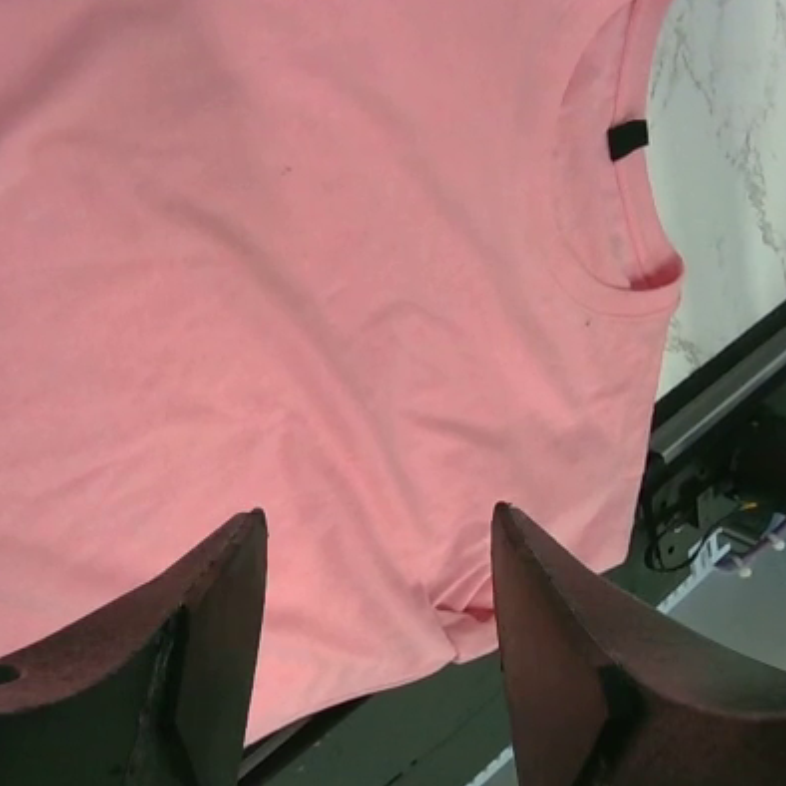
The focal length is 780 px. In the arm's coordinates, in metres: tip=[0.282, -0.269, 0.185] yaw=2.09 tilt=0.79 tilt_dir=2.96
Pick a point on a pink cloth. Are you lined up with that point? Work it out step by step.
Pink cloth: at (136, 244)
Where the gripper would land if it went straight down: (124, 362)
Gap right in the image ≈ 0.007 m
Gap up in the image ≈ 0.043 m
Image right, in the arm's axes = (cos(yaw), sin(yaw)) = (cos(2.09), sin(2.09)) = (-0.496, 0.868)
Image up, in the arm's axes = (-sin(yaw), cos(yaw)) = (-0.868, -0.496)
Move = gap right × image right + gap up × image up = 0.007 × (-0.496, 0.868) + 0.043 × (-0.868, -0.496) = (-0.041, -0.015) m
Target = tip + move = (0.282, -0.269) + (-0.041, -0.015) = (0.241, -0.284) m
Length of the move = √((-0.041)² + (-0.015)²) = 0.044 m
Lined up (within 0.02 m)? 0.044 ≥ 0.02, so no
